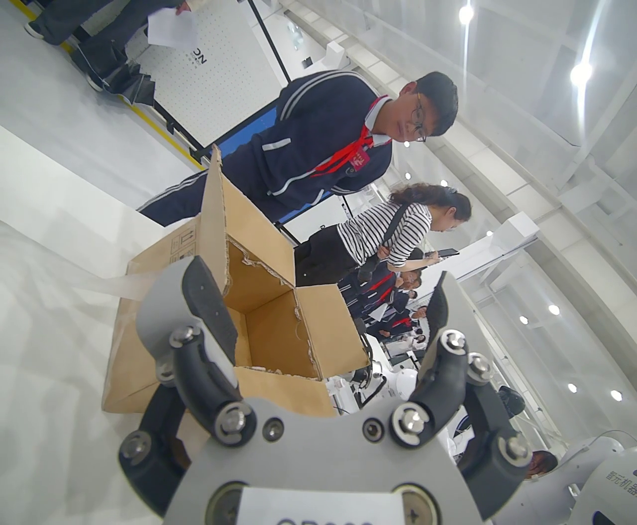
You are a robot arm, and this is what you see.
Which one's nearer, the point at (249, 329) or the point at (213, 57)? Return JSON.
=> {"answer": "point at (249, 329)"}
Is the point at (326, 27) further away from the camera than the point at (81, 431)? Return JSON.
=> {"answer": true}
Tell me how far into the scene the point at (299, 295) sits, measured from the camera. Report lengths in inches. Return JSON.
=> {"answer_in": 23.8}
